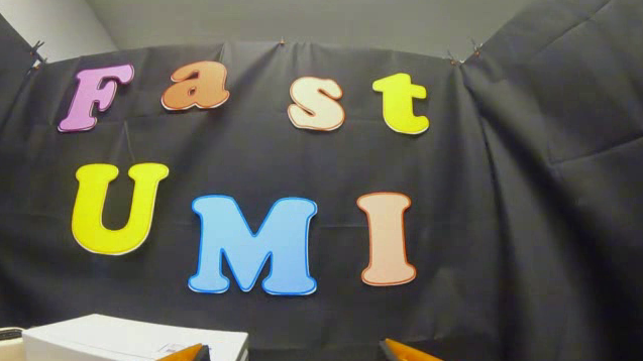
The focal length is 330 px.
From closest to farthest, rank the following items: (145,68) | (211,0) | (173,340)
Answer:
(173,340) < (145,68) < (211,0)

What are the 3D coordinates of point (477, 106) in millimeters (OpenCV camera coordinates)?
(562, -312, 1046)

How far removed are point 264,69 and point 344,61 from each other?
29.9cm

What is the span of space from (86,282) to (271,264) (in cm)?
55.6

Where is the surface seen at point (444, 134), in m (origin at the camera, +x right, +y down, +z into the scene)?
(0.417, -0.182, 1.036)

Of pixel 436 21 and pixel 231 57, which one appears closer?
pixel 231 57

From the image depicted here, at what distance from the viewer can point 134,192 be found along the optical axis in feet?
2.722

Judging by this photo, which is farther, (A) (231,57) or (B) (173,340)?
(A) (231,57)

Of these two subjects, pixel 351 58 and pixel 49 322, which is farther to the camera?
pixel 351 58

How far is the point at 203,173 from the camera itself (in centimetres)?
88.4

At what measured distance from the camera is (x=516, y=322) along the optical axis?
2.243 feet

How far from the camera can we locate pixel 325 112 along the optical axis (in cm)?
102.2

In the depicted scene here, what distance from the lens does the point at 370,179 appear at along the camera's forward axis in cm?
94.9

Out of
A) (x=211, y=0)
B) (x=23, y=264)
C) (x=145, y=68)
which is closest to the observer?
(x=23, y=264)

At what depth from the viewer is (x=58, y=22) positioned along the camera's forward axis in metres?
1.407

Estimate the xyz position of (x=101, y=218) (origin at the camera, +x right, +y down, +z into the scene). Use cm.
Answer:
(-64.1, 11.1, 78.4)

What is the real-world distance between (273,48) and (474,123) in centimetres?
77.8

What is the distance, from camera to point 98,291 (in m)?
0.706

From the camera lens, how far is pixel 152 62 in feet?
3.374

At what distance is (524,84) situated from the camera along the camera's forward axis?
2.675ft

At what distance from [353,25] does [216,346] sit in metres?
2.446

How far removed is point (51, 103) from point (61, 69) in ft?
0.737

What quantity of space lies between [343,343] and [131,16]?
2782 millimetres
